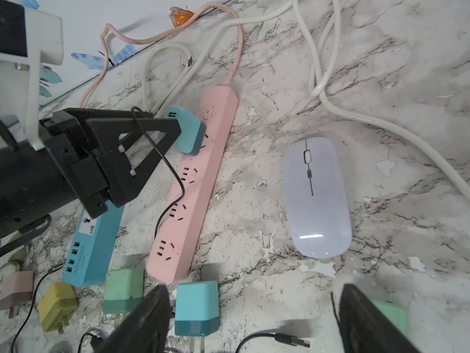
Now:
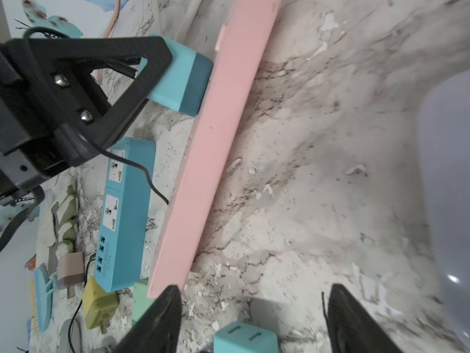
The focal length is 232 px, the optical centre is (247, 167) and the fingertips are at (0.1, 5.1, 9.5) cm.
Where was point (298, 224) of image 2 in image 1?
[232, 214]
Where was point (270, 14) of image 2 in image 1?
[235, 105]
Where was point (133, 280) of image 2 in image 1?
[102, 277]
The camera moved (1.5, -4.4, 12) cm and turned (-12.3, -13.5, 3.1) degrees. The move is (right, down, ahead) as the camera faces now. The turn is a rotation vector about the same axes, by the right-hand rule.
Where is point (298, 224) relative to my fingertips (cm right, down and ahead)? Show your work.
Same point in image 1: (232, 214)
Lens distortion: small
With the camera's turn undone = (232, 214) rotated by (12.3, 13.5, -3.1) degrees = (288, 163)
Parallax in y = 163 - 224 = -61 px
Pixels from centre = 163 - 167 = -4 px
Depth = (focal length × move down - pixels from centre × move ahead) / parallax = (232 × (-4.4) - (-4) × 12) / (-61) = (-1020.8 - (-48)) / (-61) = -972.8 / (-61) = 15.9 cm
Right of the camera ≈ 3.5 cm
Down from the camera ≈ 3.6 cm
Offset = (right, down, depth) - fingertips = (3.5, 3.6, 15.9) - (0.1, 5.1, 9.5) = (3.4, -1.5, 6.4) cm
Is that point where the fingertips would close? no
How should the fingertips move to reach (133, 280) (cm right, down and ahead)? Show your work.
Same point in image 1: (102, 277)
Lens distortion: small
With the camera's turn undone = (102, 277) rotated by (12.3, 13.5, -3.1) degrees = (180, 218)
Parallax in y = 218 - 280 = -62 px
Pixels from centre = 218 - 167 = 51 px
Depth = (focal length × move down - pixels from centre × move ahead) / parallax = (232 × (-4.4) - 51 × 12) / (-62) = (-1020.8 - 612) / (-62) = -1632.8 / (-62) = 26.3 cm
Right of the camera ≈ -12.9 cm
Down from the camera ≈ 12.0 cm
Offset = (right, down, depth) - fingertips = (-12.9, 12.0, 26.3) - (0.1, 5.1, 9.5) = (-13.0, 6.9, 16.8) cm
Is that point where the fingertips would close? no
